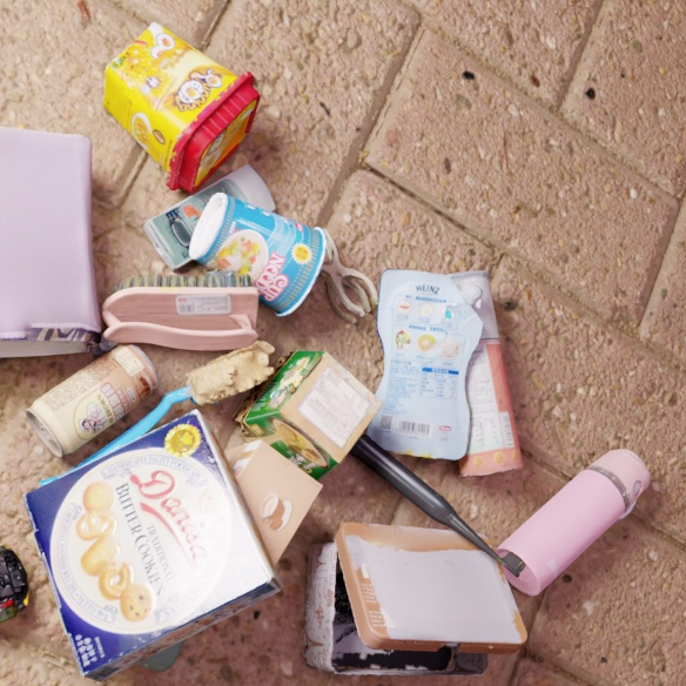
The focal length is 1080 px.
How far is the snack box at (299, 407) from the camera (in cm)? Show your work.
Opposite edges: (342, 365), (276, 450)
True size across the line of sight ≈ 10.6 cm
Size in pixels = sqrt((342 - 276)^2 + (450 - 365)^2) = 108 px
Depth = focal length * true size / size in pixels = 1080 * 10.6 / 108 = 106.0 cm
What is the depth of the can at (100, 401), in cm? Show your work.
Opposite edges: (38, 438), (150, 359)
True size across the line of sight ≈ 12.7 cm
Size in pixels = sqrt((150 - 38)^2 + (438 - 359)^2) = 137 px
Depth = focal length * true size / size in pixels = 1080 * 12.7 / 137 = 100.1 cm
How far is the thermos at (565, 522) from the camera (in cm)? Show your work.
Opposite edges: (508, 580), (641, 459)
True size across the line of sight ≈ 19.9 cm
Size in pixels = sqrt((641 - 508)^2 + (580 - 459)^2) = 180 px
Depth = focal length * true size / size in pixels = 1080 * 19.9 / 180 = 119.4 cm
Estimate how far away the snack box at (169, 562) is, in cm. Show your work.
Opposite edges: (52, 591), (243, 499)
True size across the line of sight ≈ 18.5 cm
Size in pixels = sqrt((243 - 52)^2 + (591 - 499)^2) = 212 px
Depth = focal length * true size / size in pixels = 1080 * 18.5 / 212 = 94.2 cm
